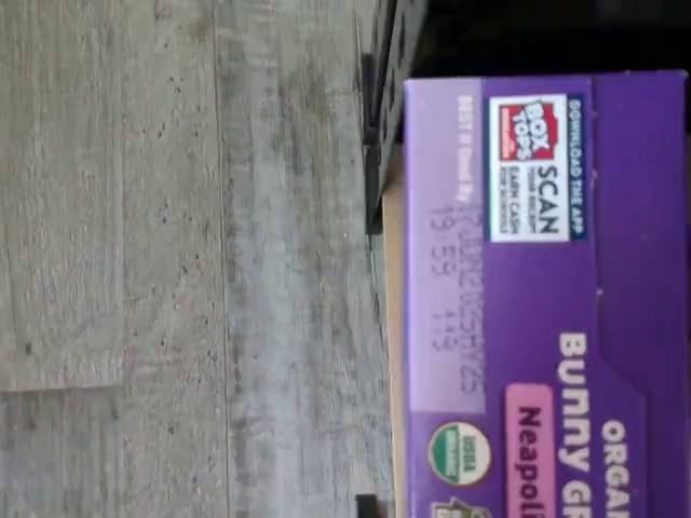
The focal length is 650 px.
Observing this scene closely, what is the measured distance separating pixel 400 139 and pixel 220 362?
0.20 meters

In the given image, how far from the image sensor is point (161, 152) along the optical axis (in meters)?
0.39

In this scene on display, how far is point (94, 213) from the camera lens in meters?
0.38

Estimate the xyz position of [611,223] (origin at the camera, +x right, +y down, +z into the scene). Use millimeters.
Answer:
(42, -8, 106)

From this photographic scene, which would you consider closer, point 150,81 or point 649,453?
point 649,453

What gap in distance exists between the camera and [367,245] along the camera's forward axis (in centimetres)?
38.5

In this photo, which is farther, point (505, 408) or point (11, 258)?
point (11, 258)

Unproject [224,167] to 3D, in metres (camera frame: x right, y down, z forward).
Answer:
(-0.078, -0.061, 0.387)

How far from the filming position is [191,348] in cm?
37.3

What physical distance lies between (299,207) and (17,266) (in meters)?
0.16

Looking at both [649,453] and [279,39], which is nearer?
[649,453]

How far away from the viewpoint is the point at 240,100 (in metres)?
0.39

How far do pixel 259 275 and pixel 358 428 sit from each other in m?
0.10

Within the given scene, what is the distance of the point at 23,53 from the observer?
39.1cm

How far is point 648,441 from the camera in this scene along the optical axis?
0.10m

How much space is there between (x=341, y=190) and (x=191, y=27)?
13.5cm

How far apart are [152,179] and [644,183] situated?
32.6 cm

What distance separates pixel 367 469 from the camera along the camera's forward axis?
36.9cm

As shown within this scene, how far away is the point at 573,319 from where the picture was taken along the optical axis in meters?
0.11

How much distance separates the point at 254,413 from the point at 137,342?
7.8 centimetres

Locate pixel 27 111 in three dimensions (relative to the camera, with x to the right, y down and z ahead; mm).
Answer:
(-193, -94, 387)
